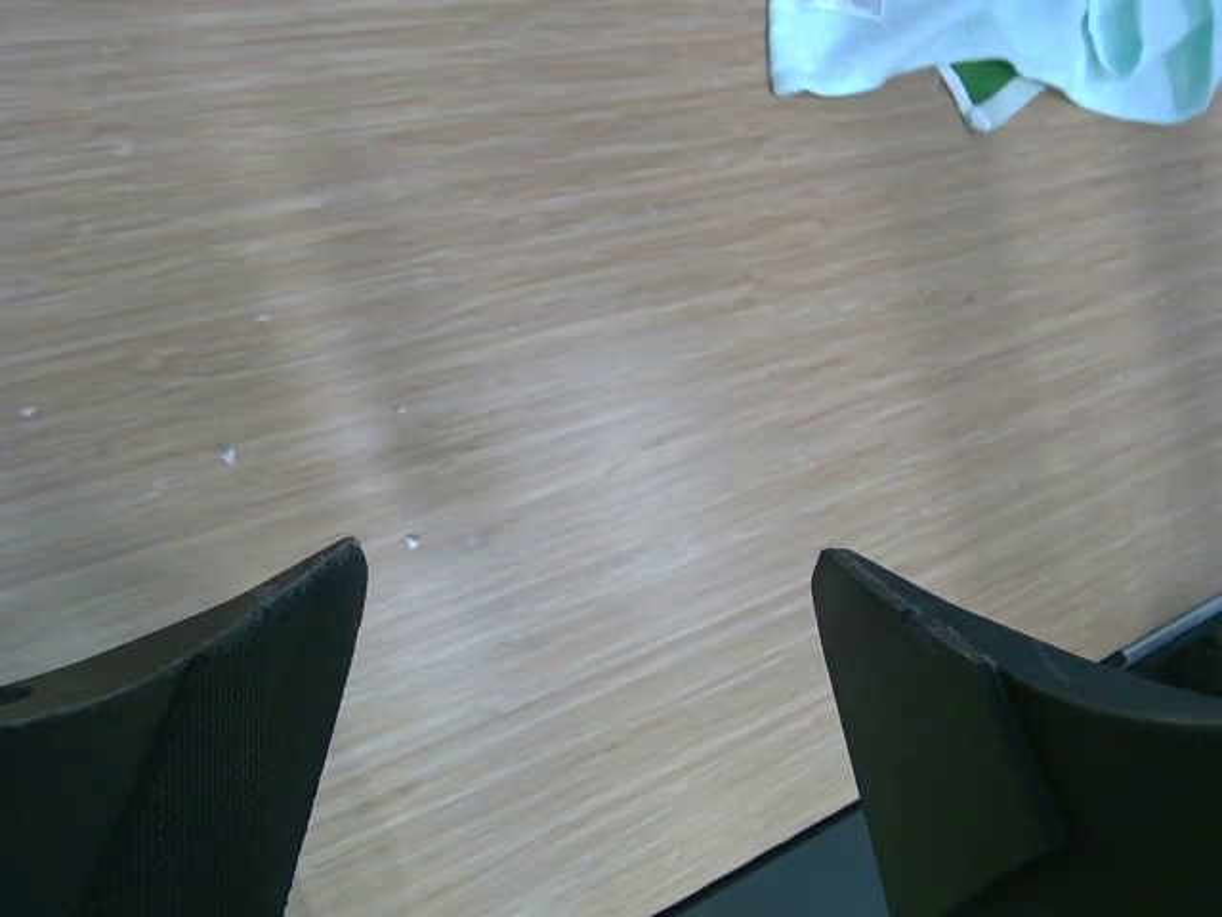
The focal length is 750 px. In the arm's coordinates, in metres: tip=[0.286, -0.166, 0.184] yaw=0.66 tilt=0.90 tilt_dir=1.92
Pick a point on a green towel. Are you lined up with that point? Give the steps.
Green towel: pixel (990, 94)
Spot straight below the gripper: (446, 494)
Offset right in the picture ≈ 0.289 m
Offset up in the picture ≈ 0.210 m
Picture right, in the arm's axes = (cos(yaw), sin(yaw)) = (cos(0.66), sin(0.66)) = (0.790, 0.613)
Picture up, in the arm's axes = (-sin(yaw), cos(yaw)) = (-0.613, 0.790)
Move = offset right * picture right + offset up * picture up = 0.289 * (0.790, 0.613) + 0.210 * (-0.613, 0.790) = (0.100, 0.343) m
Goal = tip + move = (0.286, -0.166) + (0.100, 0.343) = (0.386, 0.177) m
Length of the move = sqrt(0.100^2 + 0.343^2) = 0.357 m
Lined up (within 0.02 m)? 0.357 >= 0.02, so no
